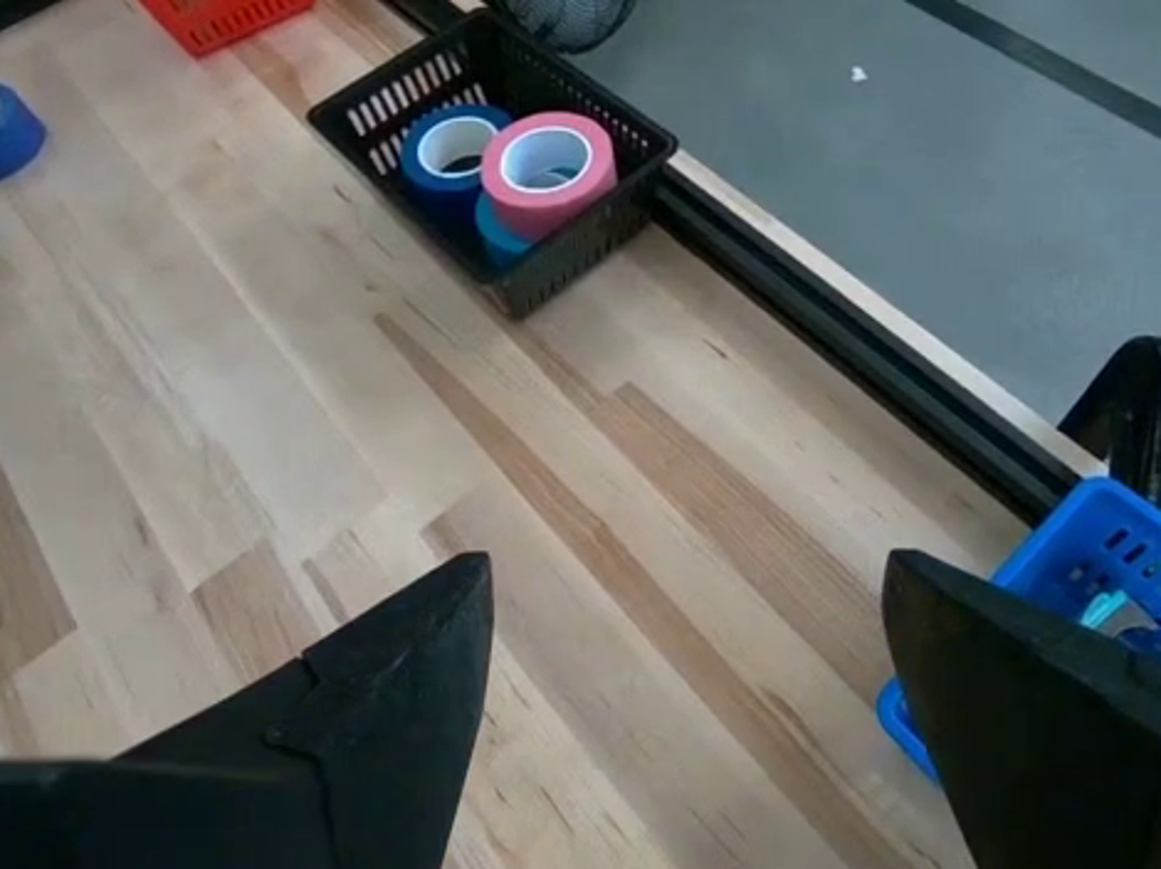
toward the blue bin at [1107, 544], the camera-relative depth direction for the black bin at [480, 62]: closer
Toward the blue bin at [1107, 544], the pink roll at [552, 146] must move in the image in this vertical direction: down.
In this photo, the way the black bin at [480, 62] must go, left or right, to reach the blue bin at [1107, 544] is right.
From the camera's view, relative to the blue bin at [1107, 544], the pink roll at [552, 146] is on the left.
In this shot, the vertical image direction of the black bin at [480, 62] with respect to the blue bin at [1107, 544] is up.
